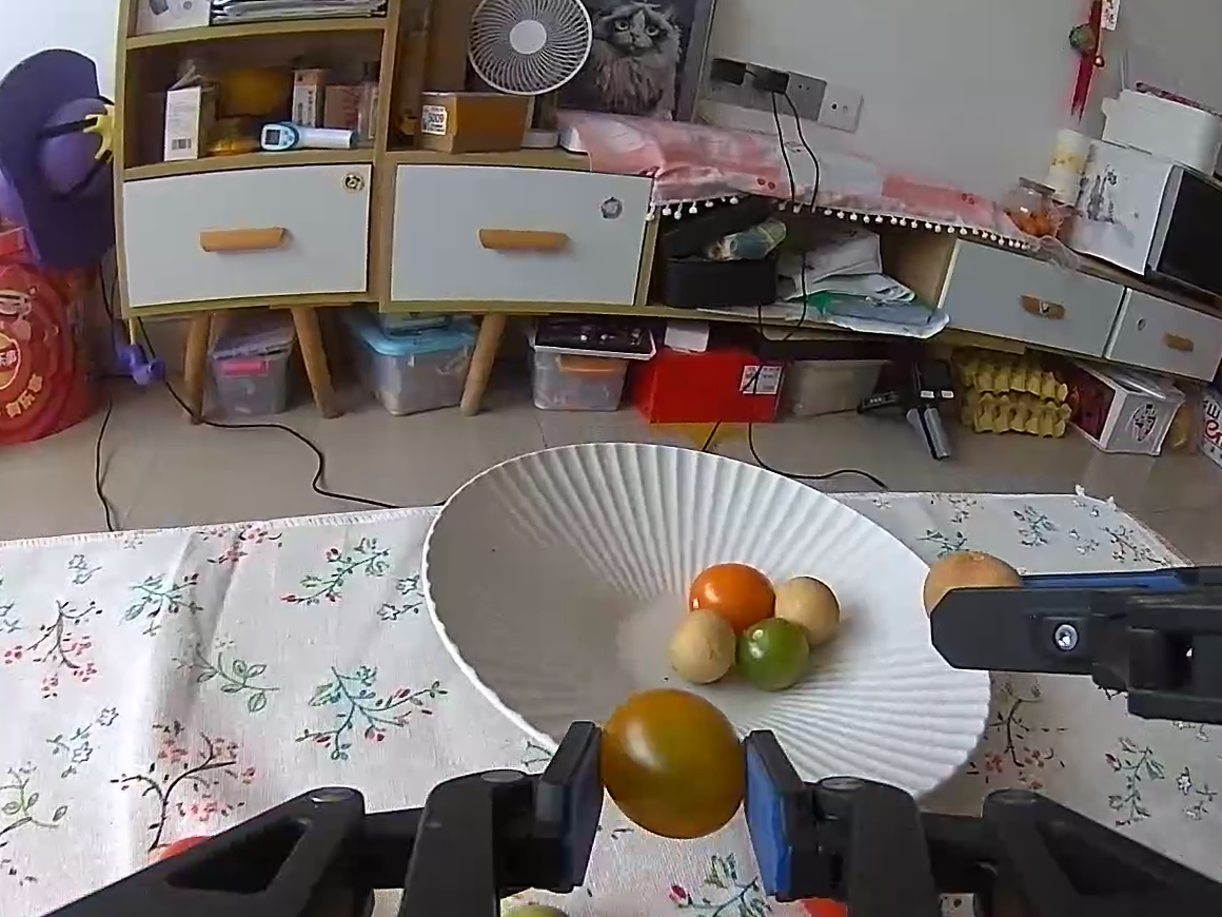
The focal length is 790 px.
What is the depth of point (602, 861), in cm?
22.4
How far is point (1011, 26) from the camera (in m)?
1.194
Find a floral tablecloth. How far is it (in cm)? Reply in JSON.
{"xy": [114, 665], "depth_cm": 24.6}
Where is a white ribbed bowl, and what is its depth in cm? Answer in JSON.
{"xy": [536, 570], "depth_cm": 29.1}
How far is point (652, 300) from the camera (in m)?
1.123
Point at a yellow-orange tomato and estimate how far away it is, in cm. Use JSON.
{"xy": [671, 764], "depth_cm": 14.8}
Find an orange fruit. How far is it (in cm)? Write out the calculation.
Position in the image: (730, 594)
Opposite edges: (697, 575), (772, 615)
Size in pixels = sqrt((772 - 697)^2 + (615 - 575)^2) = 85 px
True size ≈ 3.3 cm
Depth = focal length * true size / size in pixels = 790 * 3.3 / 85 = 30.7 cm
